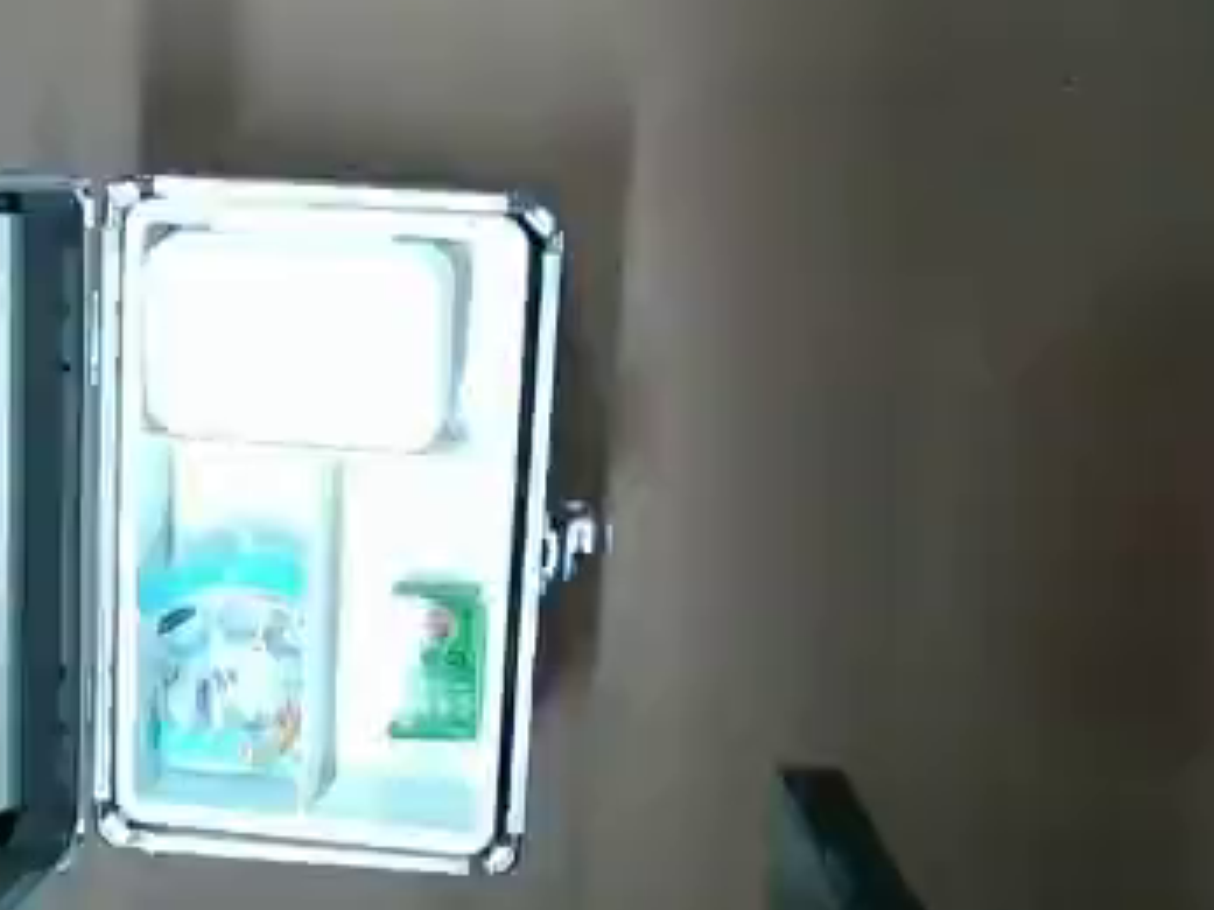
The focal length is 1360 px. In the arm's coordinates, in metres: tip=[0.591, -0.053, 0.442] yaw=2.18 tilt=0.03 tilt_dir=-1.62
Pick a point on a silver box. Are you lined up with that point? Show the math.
Silver box: pixel (320, 512)
Where the gripper would land: (468, 386)
Error right in the picture ≈ -0.057 m
Error up in the picture ≈ -0.050 m
Picture right, in the arm's axes = (cos(yaw), sin(yaw)) = (cos(2.18), sin(2.18)) = (-0.572, 0.820)
Picture up, in the arm's axes = (-sin(yaw), cos(yaw)) = (-0.820, -0.572)
Move = error right × picture right + error up × picture up = -0.057 × (-0.572, 0.820) + (-0.050) × (-0.820, -0.572) = (0.074, -0.018) m
Goal = tip + move = (0.591, -0.053) + (0.074, -0.018) = (0.665, -0.071) m
Distance to move = √(0.074² + (-0.018)²) = 0.076 m
Lined up (within 0.02 m)? 0.076 ≥ 0.02, so no
